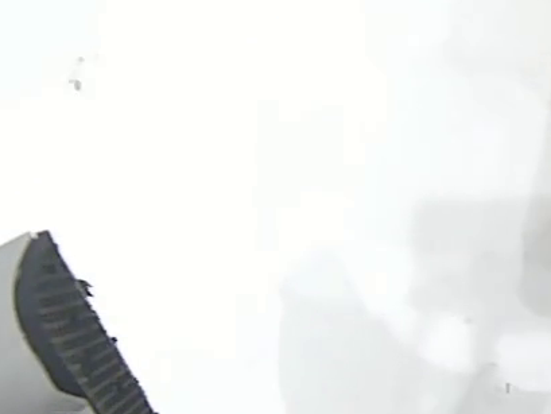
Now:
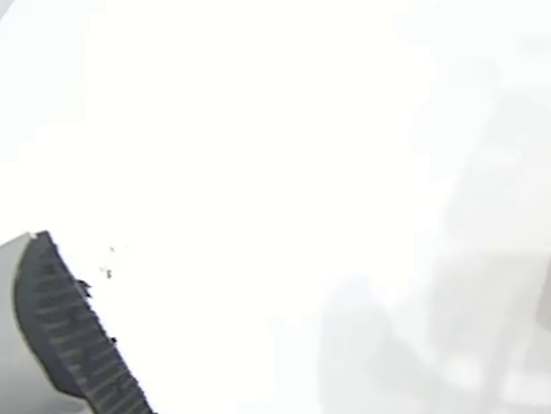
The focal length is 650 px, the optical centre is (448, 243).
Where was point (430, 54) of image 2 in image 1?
out of view
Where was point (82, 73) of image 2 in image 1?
out of view
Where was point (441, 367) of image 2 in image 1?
[441, 171]
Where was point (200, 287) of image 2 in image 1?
[176, 99]
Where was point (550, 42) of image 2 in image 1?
out of view
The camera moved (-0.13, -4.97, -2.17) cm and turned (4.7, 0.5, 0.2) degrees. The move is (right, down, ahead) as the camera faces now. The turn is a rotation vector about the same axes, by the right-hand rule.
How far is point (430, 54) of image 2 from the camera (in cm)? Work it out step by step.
In image 1: out of view, so can't triangulate
Estimated depth ≈ 26.7 cm
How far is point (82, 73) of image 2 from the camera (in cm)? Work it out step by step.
In image 1: out of view, so can't triangulate
Estimated depth ≈ 29.5 cm
